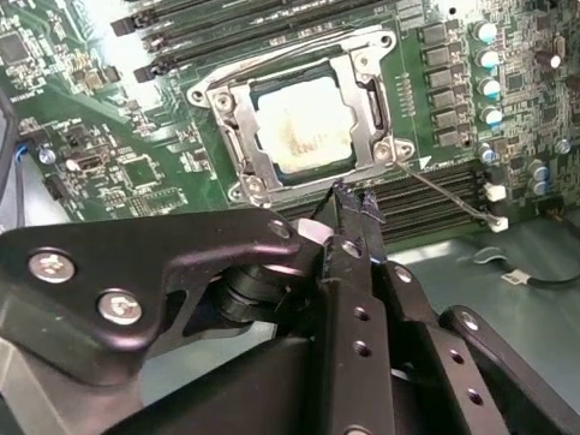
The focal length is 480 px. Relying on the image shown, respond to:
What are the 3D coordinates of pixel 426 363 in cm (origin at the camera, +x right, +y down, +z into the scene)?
(2.6, 2.8, 8.8)

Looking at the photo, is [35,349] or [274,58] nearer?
[35,349]

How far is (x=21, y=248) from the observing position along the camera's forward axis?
0.233 feet

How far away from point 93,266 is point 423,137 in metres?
0.204

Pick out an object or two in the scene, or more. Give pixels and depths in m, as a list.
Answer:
- thin locking lever [449,195]: 0.256 m

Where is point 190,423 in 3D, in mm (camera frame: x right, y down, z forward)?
(-13, 27, 61)

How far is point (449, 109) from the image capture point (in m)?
0.235

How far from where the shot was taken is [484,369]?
10.2 centimetres

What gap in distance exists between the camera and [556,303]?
0.217m

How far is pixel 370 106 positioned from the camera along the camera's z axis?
0.233 meters

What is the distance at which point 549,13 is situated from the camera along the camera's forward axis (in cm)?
21.5

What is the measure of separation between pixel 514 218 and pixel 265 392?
24.0 centimetres

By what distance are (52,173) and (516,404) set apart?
0.248 metres

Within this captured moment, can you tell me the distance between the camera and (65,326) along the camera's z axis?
0.211ft

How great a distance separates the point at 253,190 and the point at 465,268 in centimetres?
12.4

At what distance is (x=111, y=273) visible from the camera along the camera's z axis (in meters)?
0.075

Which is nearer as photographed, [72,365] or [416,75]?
[72,365]

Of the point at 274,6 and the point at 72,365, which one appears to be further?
the point at 274,6
